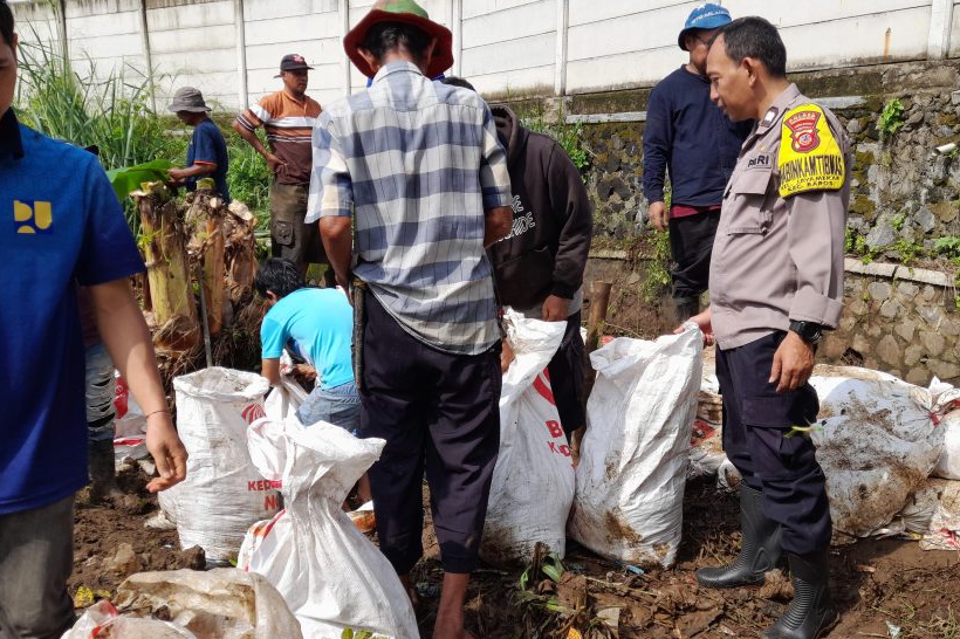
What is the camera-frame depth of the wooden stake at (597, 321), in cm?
392.0
